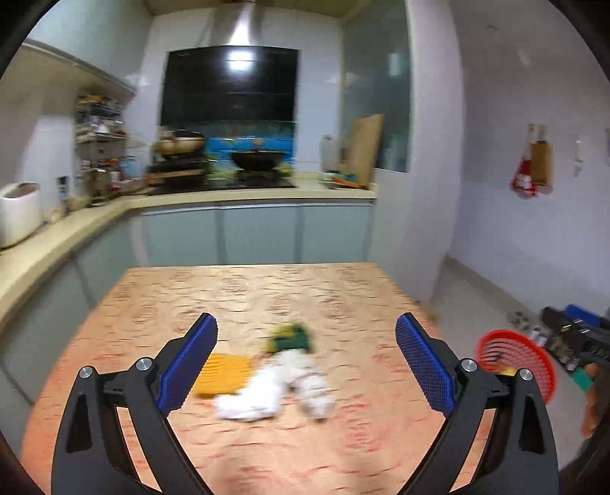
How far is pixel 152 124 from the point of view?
1.115 metres

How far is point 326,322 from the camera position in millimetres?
386

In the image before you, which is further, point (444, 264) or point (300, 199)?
point (444, 264)

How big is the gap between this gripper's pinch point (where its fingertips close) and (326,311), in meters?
0.295

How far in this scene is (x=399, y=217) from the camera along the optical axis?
0.976m

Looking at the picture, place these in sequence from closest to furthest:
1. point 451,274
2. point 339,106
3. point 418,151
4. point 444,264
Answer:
point 418,151 → point 339,106 → point 451,274 → point 444,264

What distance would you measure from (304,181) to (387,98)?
2.160ft

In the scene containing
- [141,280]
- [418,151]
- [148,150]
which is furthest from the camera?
[148,150]

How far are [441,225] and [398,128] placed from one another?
19.83 inches

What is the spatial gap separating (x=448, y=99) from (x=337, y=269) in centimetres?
94.8

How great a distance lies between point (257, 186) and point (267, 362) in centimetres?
91.8

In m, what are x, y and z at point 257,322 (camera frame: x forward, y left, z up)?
(0.375, 0.079, -0.116)

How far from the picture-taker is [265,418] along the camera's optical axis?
21.5 centimetres

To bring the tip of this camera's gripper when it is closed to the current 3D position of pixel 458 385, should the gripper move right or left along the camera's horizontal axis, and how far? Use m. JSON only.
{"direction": "right", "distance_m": 0.053}

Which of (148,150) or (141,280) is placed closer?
(141,280)

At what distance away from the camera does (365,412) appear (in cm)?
22.6

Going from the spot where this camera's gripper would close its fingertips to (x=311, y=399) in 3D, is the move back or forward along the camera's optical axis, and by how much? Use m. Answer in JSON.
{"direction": "forward", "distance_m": 0.083}

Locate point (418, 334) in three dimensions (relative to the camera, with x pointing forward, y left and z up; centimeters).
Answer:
(9.0, -4.9, -3.5)

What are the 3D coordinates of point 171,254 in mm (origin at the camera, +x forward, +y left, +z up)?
(974, 621, -8)

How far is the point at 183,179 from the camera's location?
1085mm

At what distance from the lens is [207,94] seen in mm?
1080

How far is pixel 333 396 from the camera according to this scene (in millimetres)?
250

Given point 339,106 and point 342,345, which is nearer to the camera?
point 342,345

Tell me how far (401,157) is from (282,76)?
0.910m

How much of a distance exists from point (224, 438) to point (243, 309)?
0.802 ft

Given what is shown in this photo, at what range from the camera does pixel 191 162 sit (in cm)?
97.2

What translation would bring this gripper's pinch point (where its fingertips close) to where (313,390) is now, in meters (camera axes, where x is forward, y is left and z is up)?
(0.093, -0.010, -0.113)
